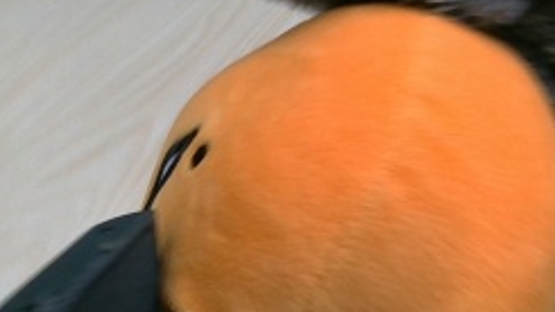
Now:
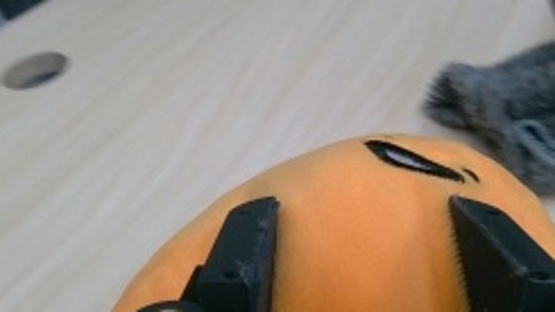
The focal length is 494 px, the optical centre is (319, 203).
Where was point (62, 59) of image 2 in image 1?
out of view
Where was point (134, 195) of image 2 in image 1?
out of view
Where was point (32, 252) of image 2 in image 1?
out of view
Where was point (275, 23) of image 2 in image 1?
[36, 15]
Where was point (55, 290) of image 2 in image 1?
out of view
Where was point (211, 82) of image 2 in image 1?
out of view
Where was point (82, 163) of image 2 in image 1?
out of view
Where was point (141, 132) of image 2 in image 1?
out of view
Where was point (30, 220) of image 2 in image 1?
out of view
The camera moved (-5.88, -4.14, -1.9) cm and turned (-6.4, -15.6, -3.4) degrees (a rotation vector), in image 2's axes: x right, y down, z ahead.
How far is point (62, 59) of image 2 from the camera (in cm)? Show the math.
Same point in image 1: out of view, so can't triangulate
Depth by eye ≈ 38.2 cm
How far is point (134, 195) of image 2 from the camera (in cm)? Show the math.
Same point in image 1: out of view, so can't triangulate
Depth by eye ≈ 28.0 cm
